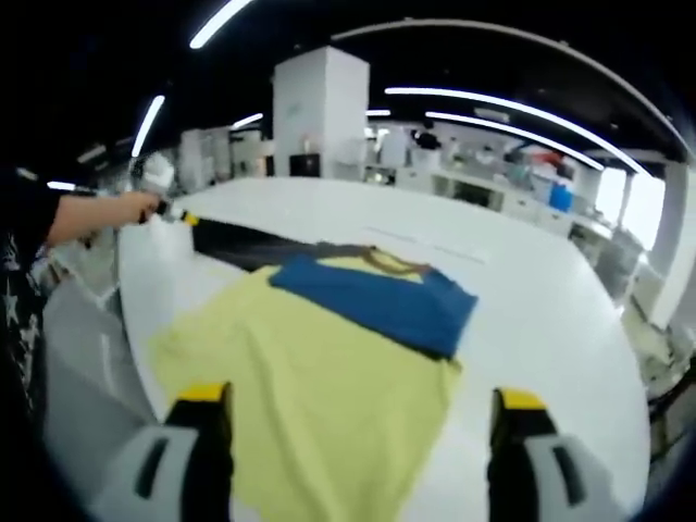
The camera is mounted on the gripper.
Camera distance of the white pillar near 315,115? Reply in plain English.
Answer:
Roughly 2297 mm.
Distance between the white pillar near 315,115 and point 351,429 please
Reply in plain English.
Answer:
Looks like 3119 mm.
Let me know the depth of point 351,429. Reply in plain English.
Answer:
Close to 173 mm.
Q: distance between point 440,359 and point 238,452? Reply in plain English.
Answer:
approx 233 mm
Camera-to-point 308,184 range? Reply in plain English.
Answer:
1174 mm, roughly.
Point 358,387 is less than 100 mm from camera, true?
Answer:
Nope.
